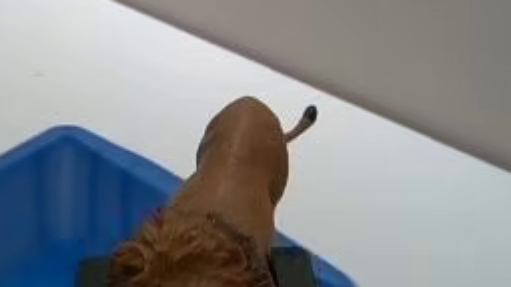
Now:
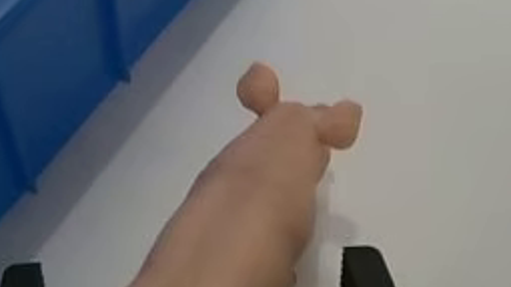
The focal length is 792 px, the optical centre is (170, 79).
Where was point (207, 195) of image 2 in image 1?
out of view
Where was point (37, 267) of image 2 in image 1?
out of view
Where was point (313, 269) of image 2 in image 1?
out of view
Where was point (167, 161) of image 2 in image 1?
out of view
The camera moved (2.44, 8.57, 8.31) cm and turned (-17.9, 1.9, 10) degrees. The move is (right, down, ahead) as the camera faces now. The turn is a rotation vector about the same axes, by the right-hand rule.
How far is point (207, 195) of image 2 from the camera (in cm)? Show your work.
Match in image 1: out of view, so can't triangulate
Depth by eye: about 16.4 cm
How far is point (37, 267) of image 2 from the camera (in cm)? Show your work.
Match in image 1: out of view, so can't triangulate
Depth by eye: about 16.7 cm
